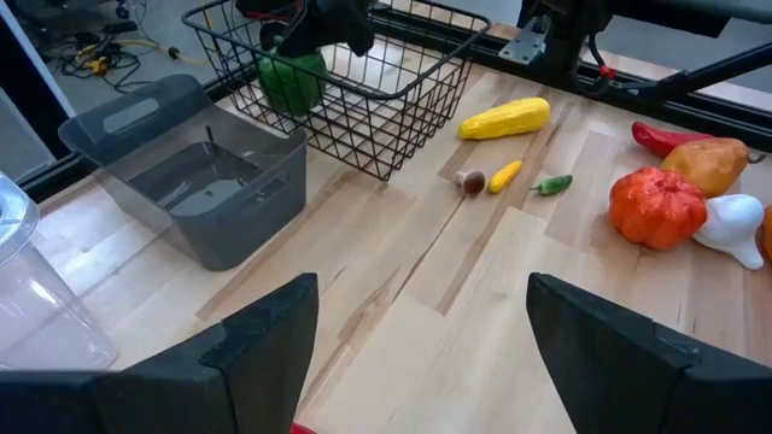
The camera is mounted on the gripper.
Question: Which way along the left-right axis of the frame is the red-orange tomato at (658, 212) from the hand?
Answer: right

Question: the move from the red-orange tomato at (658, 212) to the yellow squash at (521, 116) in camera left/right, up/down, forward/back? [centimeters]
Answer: left 8.2 / up 12.2 / forward 12.8

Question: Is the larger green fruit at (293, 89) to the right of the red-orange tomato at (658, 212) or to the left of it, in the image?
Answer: left

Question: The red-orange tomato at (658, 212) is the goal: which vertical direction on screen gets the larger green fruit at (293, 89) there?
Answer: down

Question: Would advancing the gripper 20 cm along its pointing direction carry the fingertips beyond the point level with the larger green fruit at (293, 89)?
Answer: no

